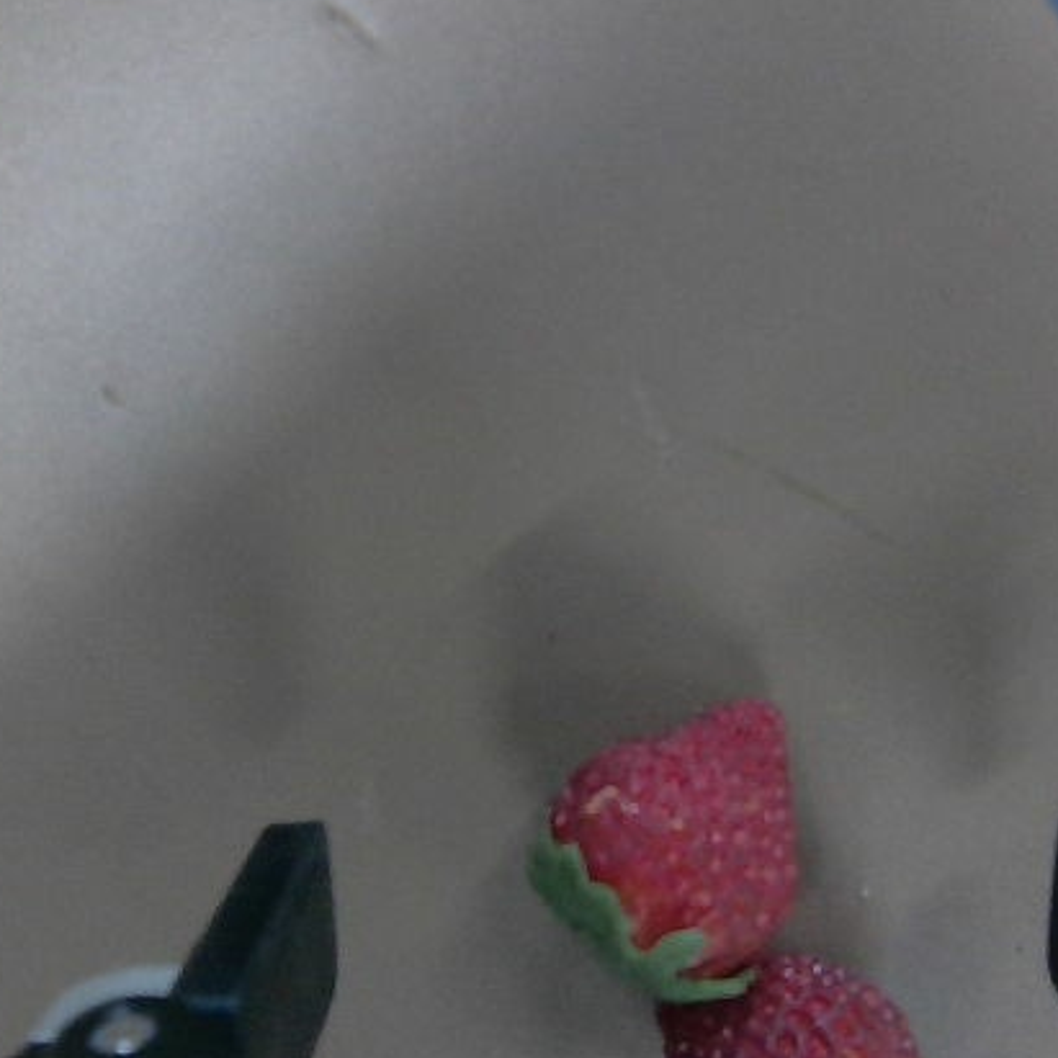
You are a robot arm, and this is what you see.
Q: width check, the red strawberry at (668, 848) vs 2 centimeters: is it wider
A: yes
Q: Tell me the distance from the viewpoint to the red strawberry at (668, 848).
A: about 5 inches
